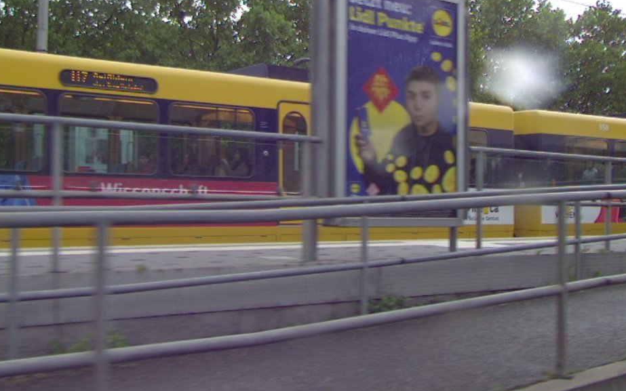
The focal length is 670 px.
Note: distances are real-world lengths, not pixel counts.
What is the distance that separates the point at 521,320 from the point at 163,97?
22.9ft

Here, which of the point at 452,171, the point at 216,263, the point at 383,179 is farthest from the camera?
the point at 452,171

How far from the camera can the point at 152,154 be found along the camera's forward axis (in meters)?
10.1

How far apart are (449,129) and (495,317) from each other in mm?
1536

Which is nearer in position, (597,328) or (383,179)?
(597,328)

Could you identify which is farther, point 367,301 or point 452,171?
point 452,171

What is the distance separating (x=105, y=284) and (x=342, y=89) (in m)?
2.28

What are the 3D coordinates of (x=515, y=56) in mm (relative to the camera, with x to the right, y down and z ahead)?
(12560, -8332, 42793)

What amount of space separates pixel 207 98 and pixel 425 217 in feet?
19.7

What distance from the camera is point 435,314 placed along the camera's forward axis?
505 centimetres

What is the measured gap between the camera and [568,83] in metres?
49.5

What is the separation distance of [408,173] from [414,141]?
0.25 metres

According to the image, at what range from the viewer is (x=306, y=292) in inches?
188

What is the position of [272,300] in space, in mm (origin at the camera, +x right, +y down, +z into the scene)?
(-278, 690, 4546)

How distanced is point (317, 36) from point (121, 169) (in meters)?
7.33

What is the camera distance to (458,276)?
18.3 feet

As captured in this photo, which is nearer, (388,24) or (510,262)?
(388,24)

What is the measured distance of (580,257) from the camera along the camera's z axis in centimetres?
651

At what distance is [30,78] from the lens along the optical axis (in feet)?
29.7

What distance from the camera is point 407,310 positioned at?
5248 millimetres

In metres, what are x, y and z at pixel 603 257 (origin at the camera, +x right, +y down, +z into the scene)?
(2.80, 0.58, 6.72)

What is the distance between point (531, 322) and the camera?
4698 millimetres

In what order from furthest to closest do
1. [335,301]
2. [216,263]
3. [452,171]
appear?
[452,171]
[335,301]
[216,263]
